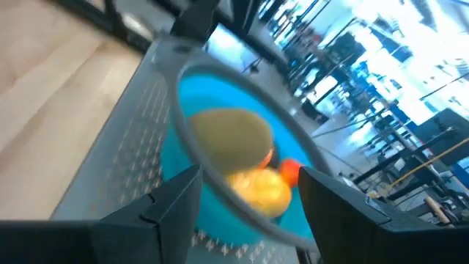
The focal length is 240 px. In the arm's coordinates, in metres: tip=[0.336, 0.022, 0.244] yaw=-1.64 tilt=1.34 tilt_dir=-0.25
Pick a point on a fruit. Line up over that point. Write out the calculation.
Fruit: at (290, 166)
Going straight down, the gripper lands: below the picture
Error right in the picture ≈ 0.107 m
Error up in the picture ≈ 0.111 m
Picture right, in the arm's axes = (cos(yaw), sin(yaw)) = (cos(-1.64), sin(-1.64)) = (-0.069, -0.998)
Picture up, in the arm's axes = (-sin(yaw), cos(yaw)) = (0.998, -0.069)
Move = error right × picture right + error up × picture up = 0.107 × (-0.069, -0.998) + 0.111 × (0.998, -0.069) = (0.103, -0.114) m
New position = tip + move = (0.336, 0.022) + (0.103, -0.114) = (0.439, -0.092) m
Length of the move = √(0.103² + (-0.114)²) = 0.154 m
Lined up to begin with (within 0.02 m)? 0.154 ≥ 0.02, so no
